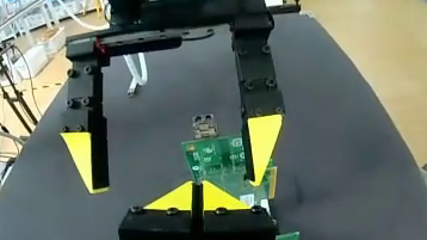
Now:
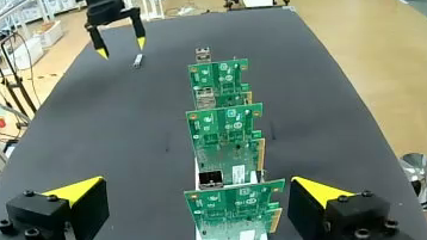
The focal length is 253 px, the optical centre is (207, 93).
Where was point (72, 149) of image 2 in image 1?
[56, 205]
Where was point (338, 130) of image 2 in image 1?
[377, 184]
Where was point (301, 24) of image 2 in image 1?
[320, 29]
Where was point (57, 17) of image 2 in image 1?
[62, 22]
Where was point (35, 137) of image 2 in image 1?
[18, 183]
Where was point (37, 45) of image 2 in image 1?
[41, 53]
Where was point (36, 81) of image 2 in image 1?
[39, 92]
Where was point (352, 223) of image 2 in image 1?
on the gripper
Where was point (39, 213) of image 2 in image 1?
on the gripper
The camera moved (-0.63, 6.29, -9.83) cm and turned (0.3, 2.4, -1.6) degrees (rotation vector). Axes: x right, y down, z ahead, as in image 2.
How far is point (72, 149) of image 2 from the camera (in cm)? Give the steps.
Same point in image 1: (56, 205)
Lens distortion: too large to triangulate
Depth by eye ≈ 38.7 cm
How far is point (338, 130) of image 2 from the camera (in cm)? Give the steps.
Same point in image 1: (377, 184)
Lens distortion: too large to triangulate
Depth by eye ≈ 35.4 cm
